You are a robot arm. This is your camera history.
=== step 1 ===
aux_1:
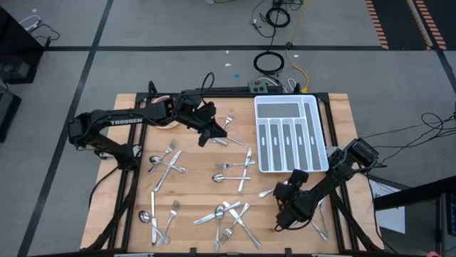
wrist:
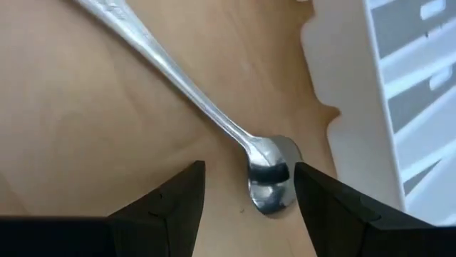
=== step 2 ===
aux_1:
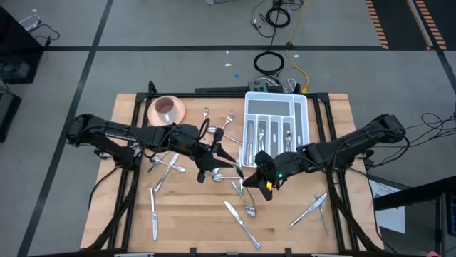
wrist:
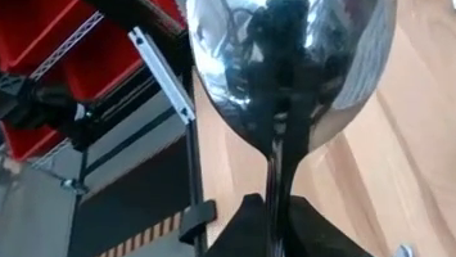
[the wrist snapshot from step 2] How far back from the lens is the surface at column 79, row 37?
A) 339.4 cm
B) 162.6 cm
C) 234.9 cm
B)
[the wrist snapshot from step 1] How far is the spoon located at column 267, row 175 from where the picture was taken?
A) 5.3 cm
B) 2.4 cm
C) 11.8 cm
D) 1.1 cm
C)
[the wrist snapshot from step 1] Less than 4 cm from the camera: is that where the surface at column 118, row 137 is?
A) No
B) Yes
A)
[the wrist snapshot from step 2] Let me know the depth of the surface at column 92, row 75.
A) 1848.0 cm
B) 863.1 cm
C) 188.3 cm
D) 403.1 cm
C)
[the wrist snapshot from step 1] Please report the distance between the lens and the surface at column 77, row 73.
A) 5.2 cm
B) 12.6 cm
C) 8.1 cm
C)
